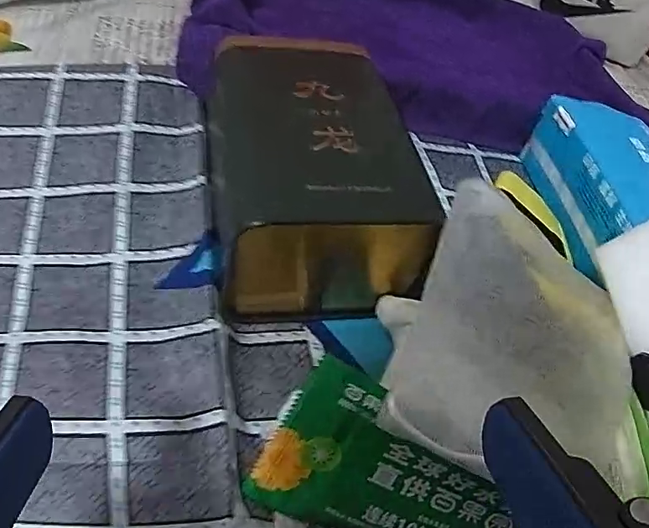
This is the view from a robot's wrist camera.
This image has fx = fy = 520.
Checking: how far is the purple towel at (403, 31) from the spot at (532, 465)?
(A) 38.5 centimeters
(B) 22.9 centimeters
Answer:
A
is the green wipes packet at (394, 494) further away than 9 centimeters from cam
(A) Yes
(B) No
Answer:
A
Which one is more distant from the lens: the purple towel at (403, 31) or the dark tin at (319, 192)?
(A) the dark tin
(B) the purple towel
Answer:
B
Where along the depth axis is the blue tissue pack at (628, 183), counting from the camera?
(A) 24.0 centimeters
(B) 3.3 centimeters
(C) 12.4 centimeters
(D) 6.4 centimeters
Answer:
A
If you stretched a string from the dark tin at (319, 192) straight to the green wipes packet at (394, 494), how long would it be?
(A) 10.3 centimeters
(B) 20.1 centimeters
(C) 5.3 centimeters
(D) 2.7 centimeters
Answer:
A
